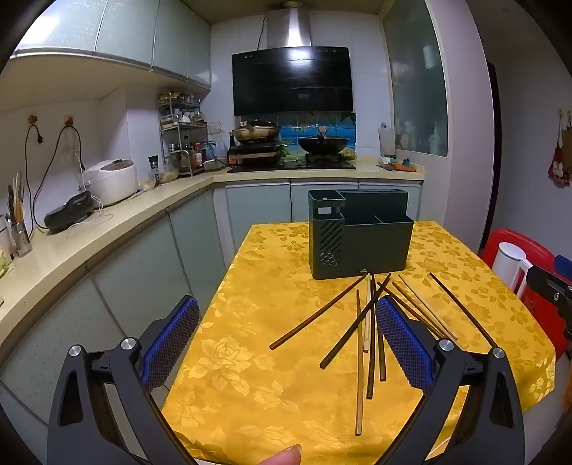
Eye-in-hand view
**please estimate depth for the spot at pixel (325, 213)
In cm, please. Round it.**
I'd say 39 cm.

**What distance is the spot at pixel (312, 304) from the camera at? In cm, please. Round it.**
Looks like 37 cm.

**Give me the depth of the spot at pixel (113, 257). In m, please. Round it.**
Close to 0.50 m.

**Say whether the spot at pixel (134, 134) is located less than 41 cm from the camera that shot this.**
No.

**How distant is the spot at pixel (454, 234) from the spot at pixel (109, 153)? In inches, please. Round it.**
Around 77 in.

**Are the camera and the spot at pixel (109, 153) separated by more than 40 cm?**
Yes.

